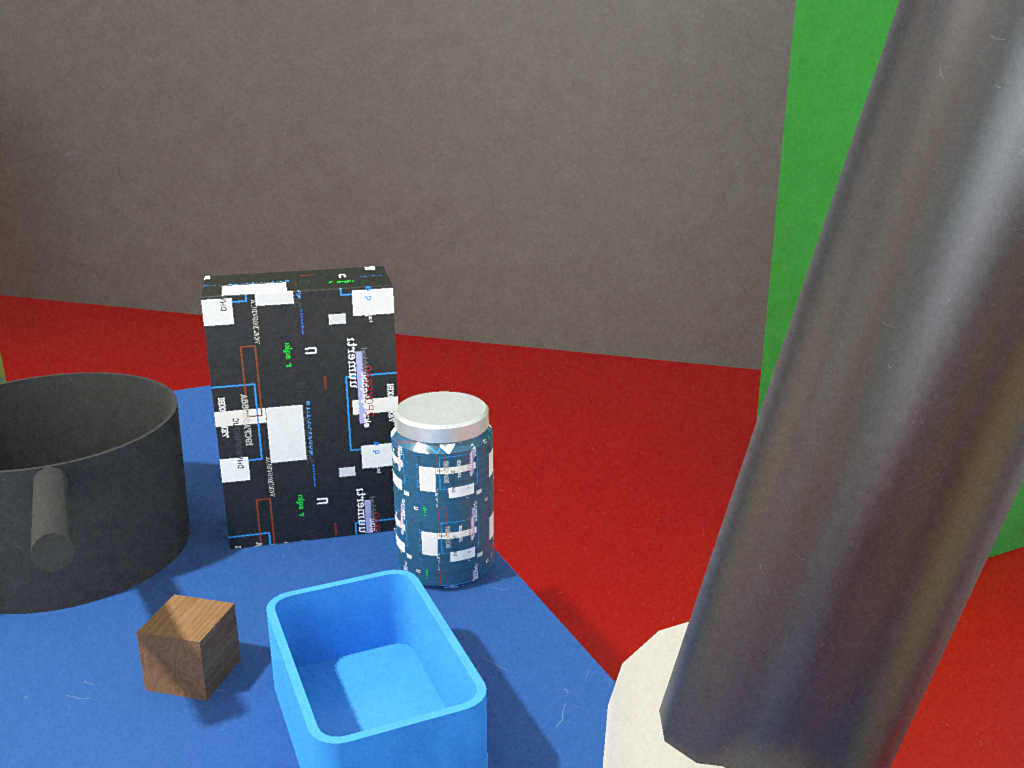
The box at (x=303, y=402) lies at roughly 78 centimetres from the camera.
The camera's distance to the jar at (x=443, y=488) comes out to 72 centimetres.
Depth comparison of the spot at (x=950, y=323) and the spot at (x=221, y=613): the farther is the spot at (x=221, y=613).
